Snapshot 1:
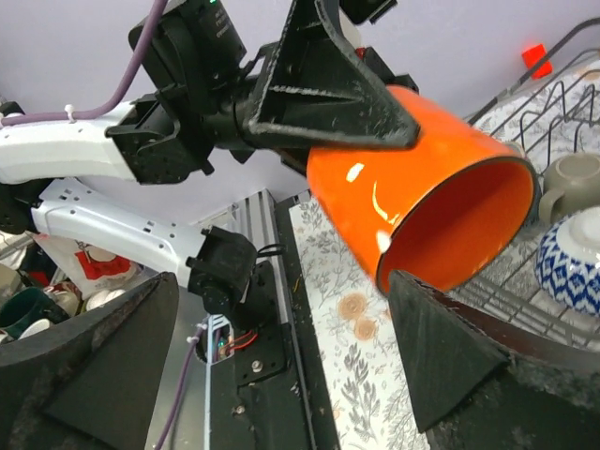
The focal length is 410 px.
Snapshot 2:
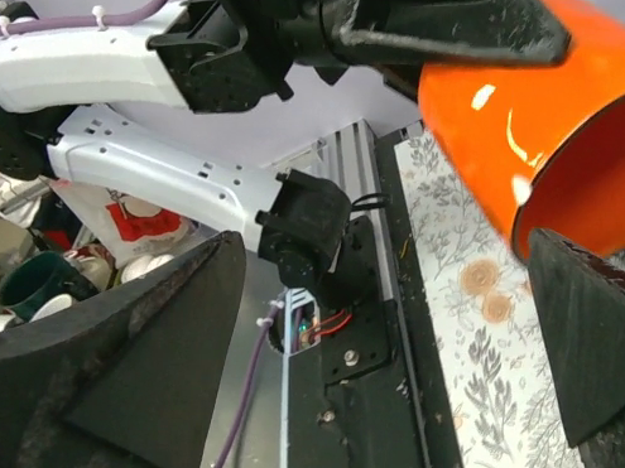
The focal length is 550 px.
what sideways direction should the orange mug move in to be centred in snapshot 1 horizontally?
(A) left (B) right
A

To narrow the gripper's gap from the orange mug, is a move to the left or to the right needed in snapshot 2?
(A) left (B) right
B

